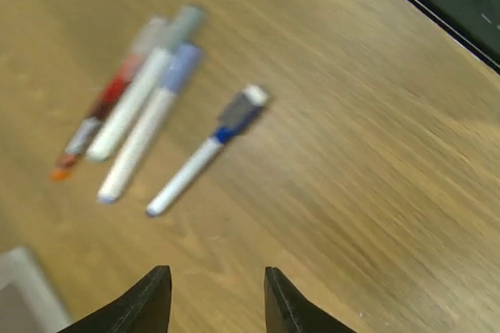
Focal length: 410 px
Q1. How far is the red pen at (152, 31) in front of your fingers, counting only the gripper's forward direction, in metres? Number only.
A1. 0.171

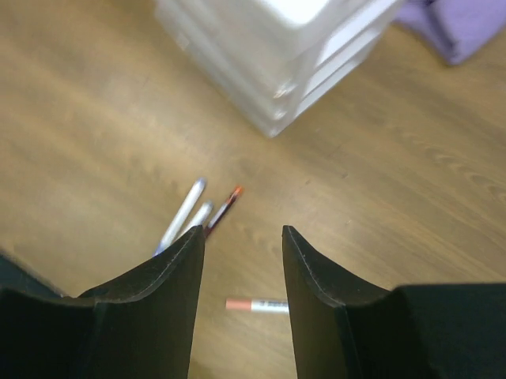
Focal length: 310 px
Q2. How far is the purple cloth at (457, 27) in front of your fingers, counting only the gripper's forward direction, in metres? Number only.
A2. 0.313

